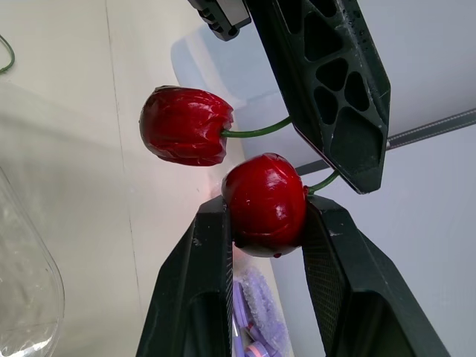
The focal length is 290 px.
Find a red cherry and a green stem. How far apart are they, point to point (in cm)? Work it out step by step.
Red cherry: pixel (263, 193), depth ≈ 8.1 cm
Green stem: pixel (12, 53), depth ≈ 23.4 cm
Difference in the image plane ≈ 21.6 cm
Depth difference = 23.4 − 8.1 = 15.3 cm
Straight-line distance = √(difference in the image plane² + depth difference²) = √(21.6² + 15.3²) = 26.5 cm
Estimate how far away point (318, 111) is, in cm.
7.9
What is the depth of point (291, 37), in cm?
7.5
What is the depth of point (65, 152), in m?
0.254
